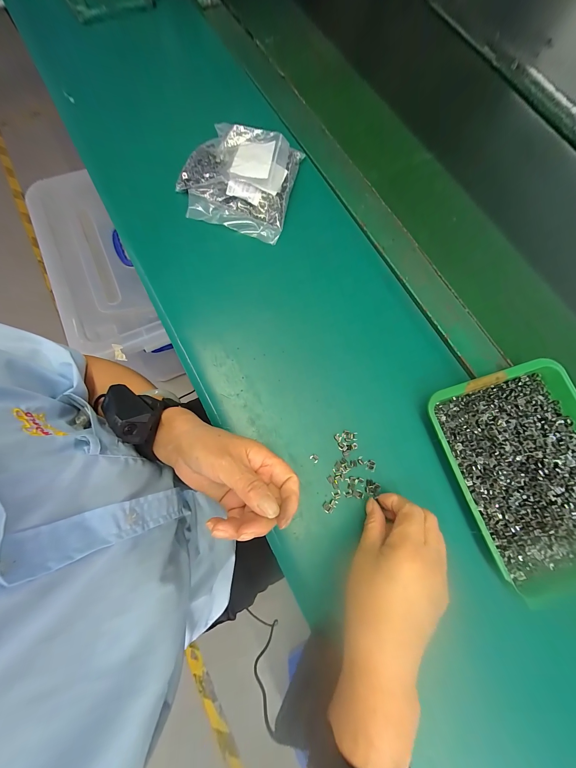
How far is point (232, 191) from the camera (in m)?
0.333
